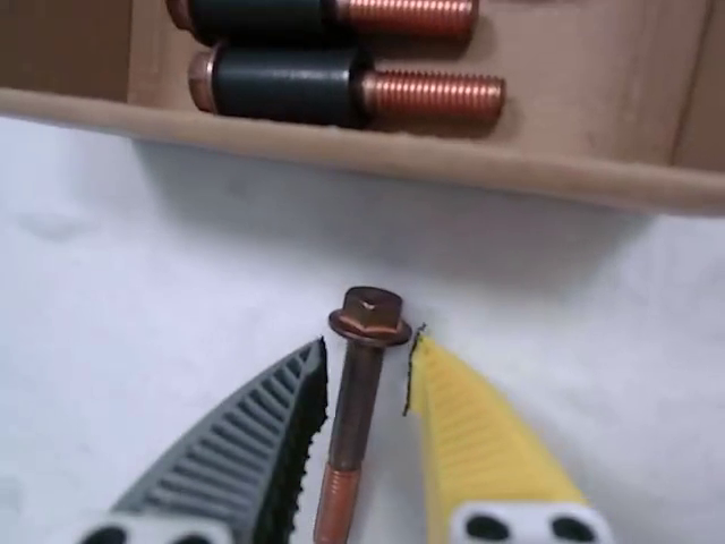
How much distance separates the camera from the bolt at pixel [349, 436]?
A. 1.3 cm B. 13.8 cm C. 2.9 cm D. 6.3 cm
B
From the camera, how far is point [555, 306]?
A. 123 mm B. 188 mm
A
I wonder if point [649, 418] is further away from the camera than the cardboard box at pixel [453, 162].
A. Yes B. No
A
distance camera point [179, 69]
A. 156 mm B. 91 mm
A
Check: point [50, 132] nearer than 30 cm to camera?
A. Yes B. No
A
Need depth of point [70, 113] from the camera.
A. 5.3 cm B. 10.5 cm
B
